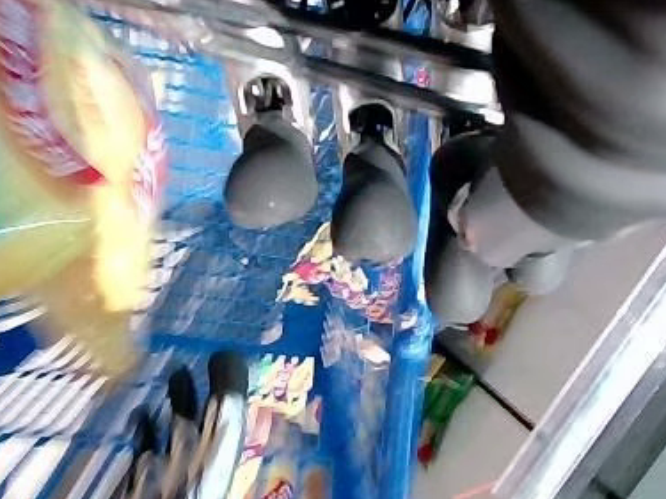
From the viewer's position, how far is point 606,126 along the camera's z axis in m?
0.054

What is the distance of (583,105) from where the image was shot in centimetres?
5.4

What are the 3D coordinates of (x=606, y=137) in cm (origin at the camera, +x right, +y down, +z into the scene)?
(2.8, -1.1, 5.5)

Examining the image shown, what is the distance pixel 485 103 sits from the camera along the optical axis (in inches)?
4.90

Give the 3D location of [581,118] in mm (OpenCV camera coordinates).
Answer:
(25, -13, 55)

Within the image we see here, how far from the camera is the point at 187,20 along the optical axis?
0.122 metres

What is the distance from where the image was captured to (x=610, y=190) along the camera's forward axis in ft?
0.199

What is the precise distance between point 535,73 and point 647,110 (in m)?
0.012

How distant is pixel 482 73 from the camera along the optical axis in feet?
0.389

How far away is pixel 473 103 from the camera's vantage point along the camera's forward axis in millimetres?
126

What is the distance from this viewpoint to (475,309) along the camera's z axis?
11.5 centimetres

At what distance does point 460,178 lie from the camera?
0.358 feet

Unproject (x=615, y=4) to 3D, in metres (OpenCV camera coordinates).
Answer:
(0.025, -0.021, 0.048)
